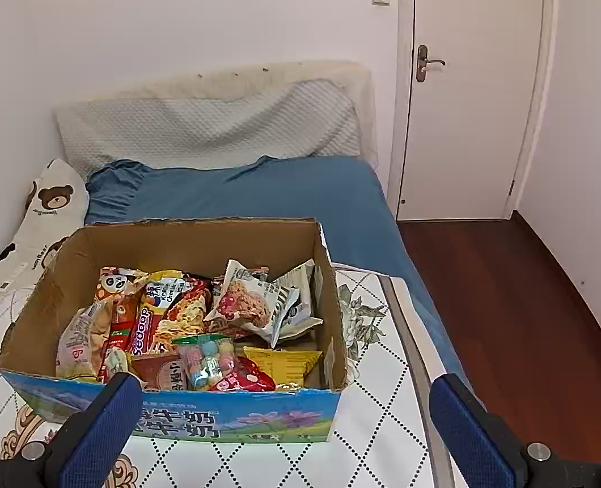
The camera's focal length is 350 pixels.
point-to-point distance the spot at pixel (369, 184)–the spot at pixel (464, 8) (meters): 1.0
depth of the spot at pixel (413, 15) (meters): 1.3
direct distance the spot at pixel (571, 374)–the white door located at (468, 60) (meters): 1.5
